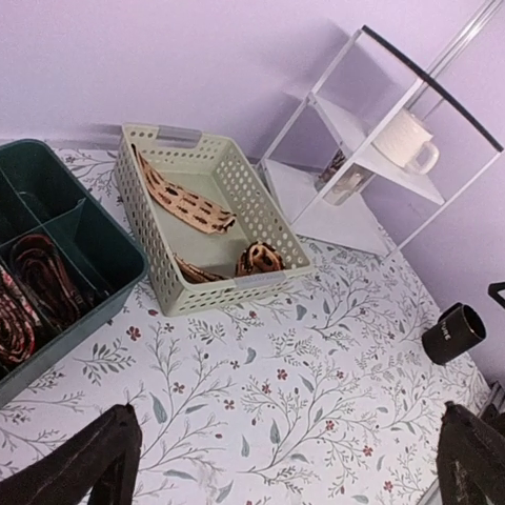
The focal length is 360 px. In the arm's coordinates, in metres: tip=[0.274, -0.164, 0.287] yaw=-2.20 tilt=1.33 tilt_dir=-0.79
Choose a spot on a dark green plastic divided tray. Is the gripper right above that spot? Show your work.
Dark green plastic divided tray: at (21, 168)
Where the gripper would land: (119, 494)
Gap right in the image ≈ -0.239 m
Gap up in the image ≈ 0.284 m
Image right, in the arm's axes = (cos(yaw), sin(yaw)) = (cos(-2.20), sin(-2.20)) = (-0.589, -0.808)
Image up, in the arm's axes = (-sin(yaw), cos(yaw)) = (0.808, -0.589)
Move = gap right · image right + gap up · image up = -0.239 · (-0.589, -0.808) + 0.284 · (0.808, -0.589) = (0.370, 0.026) m
Target = tip + move = (0.274, -0.164) + (0.370, 0.026) = (0.644, -0.138) m
Distance to move = √(0.370² + 0.026²) = 0.371 m
Lined up (within 0.02 m)? 0.371 ≥ 0.02, so no
